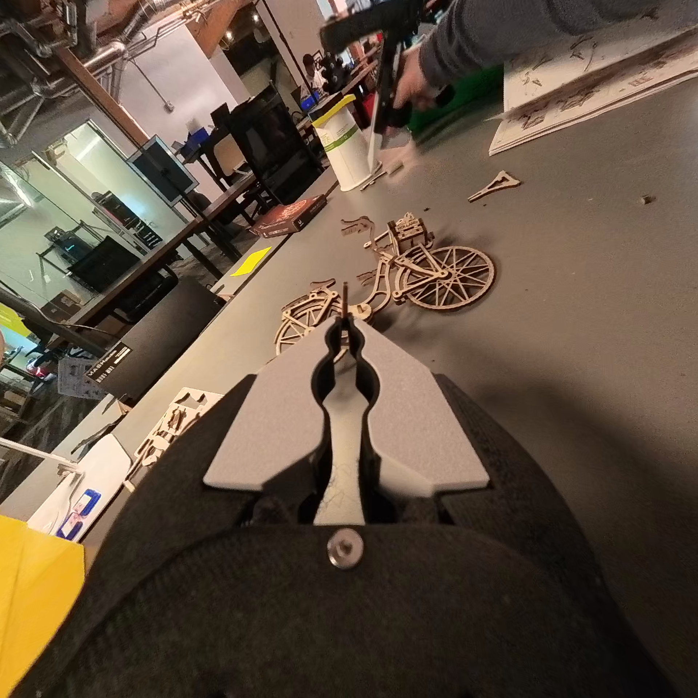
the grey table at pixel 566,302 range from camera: 17.1 cm.
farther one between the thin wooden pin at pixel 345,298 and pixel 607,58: Pixel 607,58.
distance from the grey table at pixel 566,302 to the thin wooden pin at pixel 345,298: 13.0 cm.
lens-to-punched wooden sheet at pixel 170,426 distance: 32.6 cm.
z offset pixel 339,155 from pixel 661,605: 43.0 cm.
